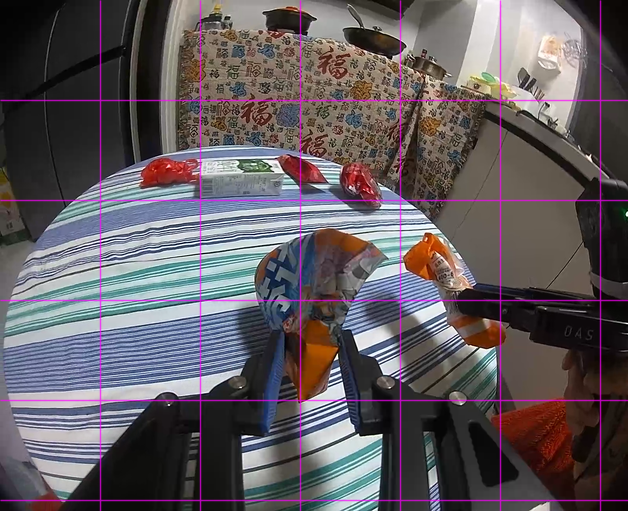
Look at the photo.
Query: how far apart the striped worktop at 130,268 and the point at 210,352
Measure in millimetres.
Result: 131 mm.
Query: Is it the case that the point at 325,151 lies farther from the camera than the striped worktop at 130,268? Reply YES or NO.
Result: YES.
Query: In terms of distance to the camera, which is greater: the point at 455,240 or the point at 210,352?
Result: The point at 455,240.
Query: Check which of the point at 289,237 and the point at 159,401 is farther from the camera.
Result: The point at 289,237.
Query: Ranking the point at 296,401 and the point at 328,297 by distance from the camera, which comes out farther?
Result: The point at 296,401.
